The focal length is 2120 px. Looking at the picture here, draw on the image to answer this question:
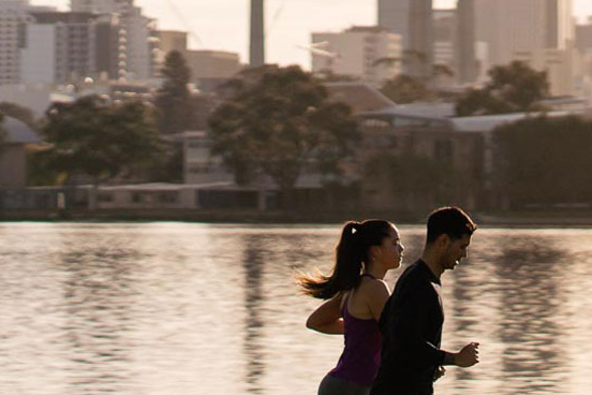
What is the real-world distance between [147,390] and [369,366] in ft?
74.7

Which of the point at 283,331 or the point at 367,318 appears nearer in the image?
the point at 367,318

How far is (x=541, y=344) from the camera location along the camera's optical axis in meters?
44.1

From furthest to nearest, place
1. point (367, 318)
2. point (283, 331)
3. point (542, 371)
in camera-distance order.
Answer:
point (283, 331)
point (542, 371)
point (367, 318)

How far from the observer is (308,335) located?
46.9m

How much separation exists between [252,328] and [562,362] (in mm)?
10762

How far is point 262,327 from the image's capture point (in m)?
48.7

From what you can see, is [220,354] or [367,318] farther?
[220,354]

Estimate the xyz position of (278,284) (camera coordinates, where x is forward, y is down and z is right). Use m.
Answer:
(67.29, 2.78, -0.56)

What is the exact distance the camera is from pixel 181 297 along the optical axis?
6054 centimetres

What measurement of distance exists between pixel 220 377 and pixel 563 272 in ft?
136

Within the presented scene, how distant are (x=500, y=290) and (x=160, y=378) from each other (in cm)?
2987

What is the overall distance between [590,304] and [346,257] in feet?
154

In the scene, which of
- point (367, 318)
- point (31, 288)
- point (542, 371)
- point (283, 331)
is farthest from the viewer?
point (31, 288)

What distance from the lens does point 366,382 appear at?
1104cm

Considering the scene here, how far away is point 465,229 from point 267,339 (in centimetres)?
3437

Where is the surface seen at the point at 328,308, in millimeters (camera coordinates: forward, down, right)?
(11258, 591, 174)

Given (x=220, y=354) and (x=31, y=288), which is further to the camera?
(x=31, y=288)

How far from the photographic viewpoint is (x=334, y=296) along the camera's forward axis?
36.7 feet

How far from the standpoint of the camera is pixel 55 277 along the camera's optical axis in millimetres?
73042

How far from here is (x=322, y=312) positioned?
11322 millimetres

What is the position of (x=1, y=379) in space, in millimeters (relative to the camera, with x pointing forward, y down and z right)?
(35519, 3040, -4916)

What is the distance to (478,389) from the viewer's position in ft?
111
